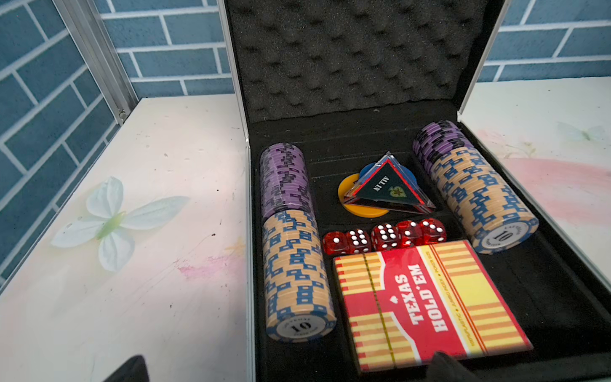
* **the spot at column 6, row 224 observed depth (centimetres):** 27.2
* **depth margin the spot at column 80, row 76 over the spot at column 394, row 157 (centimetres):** 11.1
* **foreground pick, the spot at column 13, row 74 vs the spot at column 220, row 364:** spot at column 220, row 364
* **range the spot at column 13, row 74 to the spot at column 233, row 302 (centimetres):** 33.1
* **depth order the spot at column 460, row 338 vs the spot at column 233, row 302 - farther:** spot at column 233, row 302
